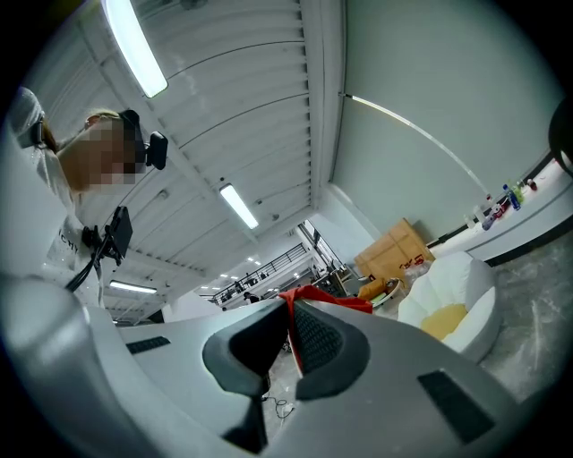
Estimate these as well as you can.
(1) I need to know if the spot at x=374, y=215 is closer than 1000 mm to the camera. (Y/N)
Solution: N
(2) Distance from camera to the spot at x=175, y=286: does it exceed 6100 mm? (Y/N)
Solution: N
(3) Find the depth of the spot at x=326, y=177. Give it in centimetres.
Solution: 296.9 cm
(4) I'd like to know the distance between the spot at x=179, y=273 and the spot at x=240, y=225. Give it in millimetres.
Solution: 2064 mm
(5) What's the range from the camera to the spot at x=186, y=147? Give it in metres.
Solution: 1.293 m
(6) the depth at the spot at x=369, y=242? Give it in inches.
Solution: 101.6 in
